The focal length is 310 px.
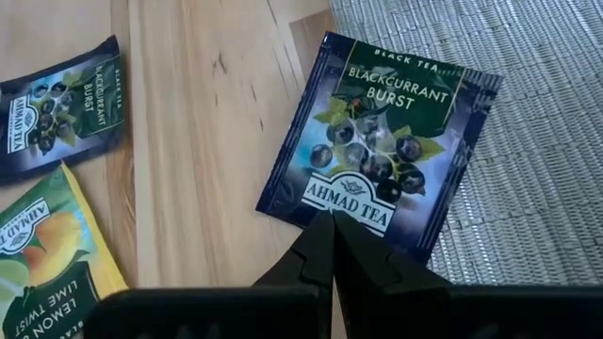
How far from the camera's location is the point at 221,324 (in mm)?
34

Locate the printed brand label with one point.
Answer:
(350, 209)

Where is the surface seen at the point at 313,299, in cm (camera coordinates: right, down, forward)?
(0.1, 1.5, 3.4)

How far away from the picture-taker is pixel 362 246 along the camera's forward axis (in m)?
0.076

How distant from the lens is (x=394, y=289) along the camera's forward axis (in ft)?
0.181

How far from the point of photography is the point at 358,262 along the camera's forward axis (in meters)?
0.069

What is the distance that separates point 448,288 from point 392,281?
0.95 inches

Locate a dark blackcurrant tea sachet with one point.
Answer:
[378,150]

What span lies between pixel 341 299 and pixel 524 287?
59 millimetres

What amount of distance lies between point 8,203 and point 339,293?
0.711ft

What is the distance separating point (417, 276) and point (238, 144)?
0.127 meters

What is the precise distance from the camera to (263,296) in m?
0.034

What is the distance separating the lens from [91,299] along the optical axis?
0.505 ft

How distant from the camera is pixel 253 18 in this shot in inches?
7.42

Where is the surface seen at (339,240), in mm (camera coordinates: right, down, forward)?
(9, 20, 84)

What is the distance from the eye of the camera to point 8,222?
6.97 inches
